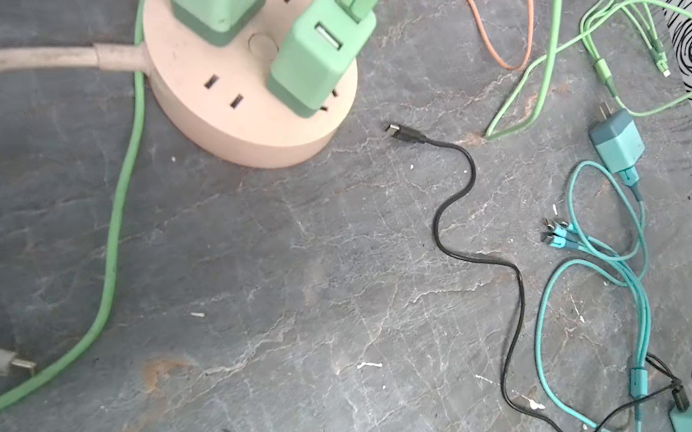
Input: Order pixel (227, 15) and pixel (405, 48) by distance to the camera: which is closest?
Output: Pixel (227, 15).
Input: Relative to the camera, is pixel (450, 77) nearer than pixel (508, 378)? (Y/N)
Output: N.
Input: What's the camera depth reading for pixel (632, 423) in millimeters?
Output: About 279 mm.
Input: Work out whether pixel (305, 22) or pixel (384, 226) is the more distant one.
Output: Pixel (384, 226).
